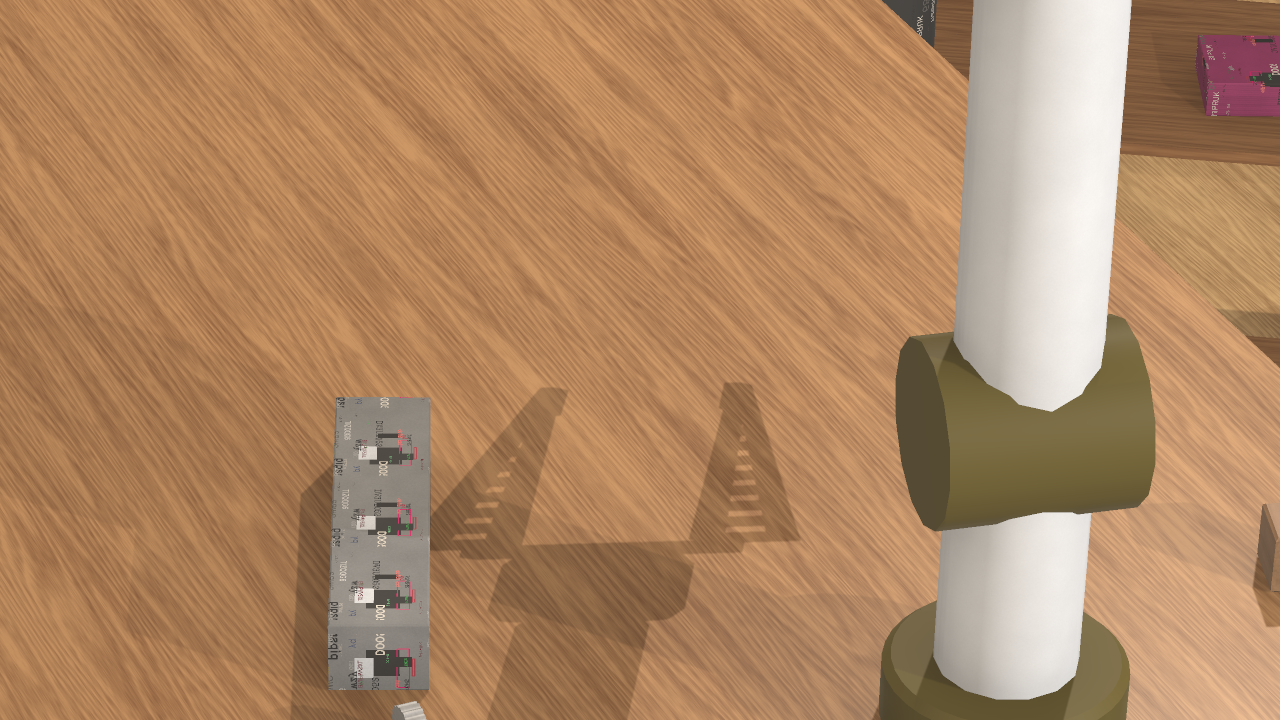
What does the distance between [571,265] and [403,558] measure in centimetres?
33.2

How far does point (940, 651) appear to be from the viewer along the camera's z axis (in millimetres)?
2283

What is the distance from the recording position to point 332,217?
2675 millimetres

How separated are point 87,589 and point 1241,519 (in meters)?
0.56

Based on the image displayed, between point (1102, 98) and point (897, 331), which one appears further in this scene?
point (897, 331)

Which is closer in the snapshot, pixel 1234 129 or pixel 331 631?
pixel 331 631

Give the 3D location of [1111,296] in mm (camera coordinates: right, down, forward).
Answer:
(244, -33, 2625)

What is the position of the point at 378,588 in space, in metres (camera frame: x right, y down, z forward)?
(-0.120, 0.105, 2.328)

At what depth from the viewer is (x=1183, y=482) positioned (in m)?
2.48

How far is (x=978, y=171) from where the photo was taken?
2142 millimetres

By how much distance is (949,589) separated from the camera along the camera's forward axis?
88.89 inches

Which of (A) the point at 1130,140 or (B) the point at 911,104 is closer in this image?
(B) the point at 911,104

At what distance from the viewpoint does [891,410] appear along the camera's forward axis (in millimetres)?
2530

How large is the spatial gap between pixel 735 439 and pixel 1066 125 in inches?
17.12

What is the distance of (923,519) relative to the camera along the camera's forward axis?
223.3 cm

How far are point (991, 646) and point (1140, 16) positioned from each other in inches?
70.02

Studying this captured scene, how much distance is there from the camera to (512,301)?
2.61 m

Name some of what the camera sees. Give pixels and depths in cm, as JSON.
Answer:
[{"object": "box", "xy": [380, 545], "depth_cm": 235.7}]
